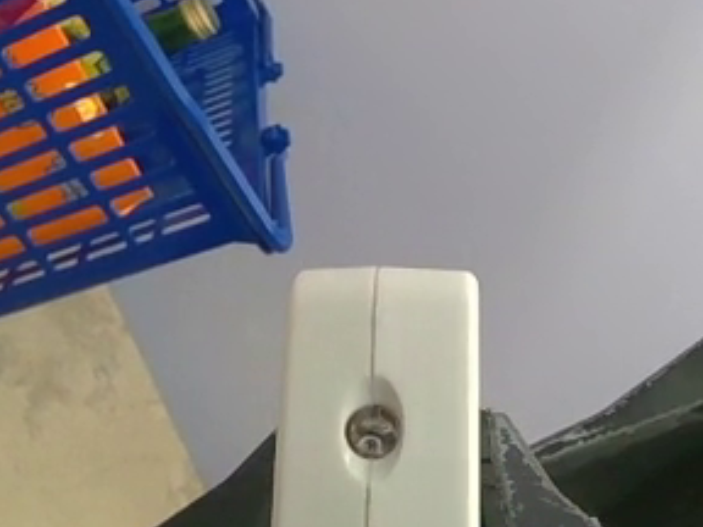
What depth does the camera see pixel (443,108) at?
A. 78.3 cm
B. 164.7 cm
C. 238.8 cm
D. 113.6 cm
A. 78.3 cm
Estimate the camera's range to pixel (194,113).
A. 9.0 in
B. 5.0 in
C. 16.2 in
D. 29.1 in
C. 16.2 in
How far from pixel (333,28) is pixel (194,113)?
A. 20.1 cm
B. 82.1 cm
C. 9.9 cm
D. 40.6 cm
D. 40.6 cm
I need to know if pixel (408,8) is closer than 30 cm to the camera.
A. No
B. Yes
A. No
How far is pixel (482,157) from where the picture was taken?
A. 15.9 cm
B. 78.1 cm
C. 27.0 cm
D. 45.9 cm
B. 78.1 cm
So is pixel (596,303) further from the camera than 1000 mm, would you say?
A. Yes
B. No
B. No
